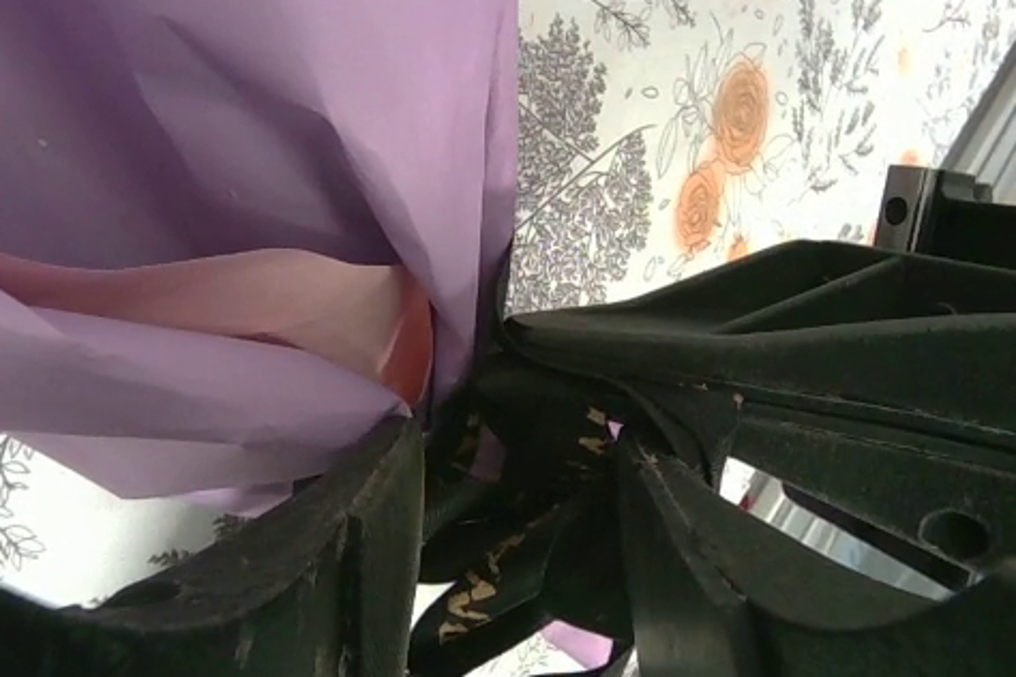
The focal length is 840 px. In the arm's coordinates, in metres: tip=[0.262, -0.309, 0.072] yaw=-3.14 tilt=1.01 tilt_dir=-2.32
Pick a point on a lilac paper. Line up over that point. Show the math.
Lilac paper: pixel (136, 41)
Spot straight below the gripper: (494, 432)
Error right in the picture ≈ -0.050 m
Error up in the picture ≈ 0.065 m
Picture right, in the arm's axes = (cos(yaw), sin(yaw)) = (cos(-3.14), sin(-3.14)) = (-1.000, -0.002)
Picture up, in the arm's axes = (-sin(yaw), cos(yaw)) = (0.002, -1.000)
Move = error right × picture right + error up × picture up = -0.050 × (-1.000, -0.002) + 0.065 × (0.002, -1.000) = (0.050, -0.065) m
Target = tip + move = (0.262, -0.309) + (0.050, -0.065) = (0.312, -0.374) m
Length of the move = √(0.050² + (-0.065)²) = 0.082 m
Lined up already (within 0.02 m)? 0.082 ≥ 0.02, so no
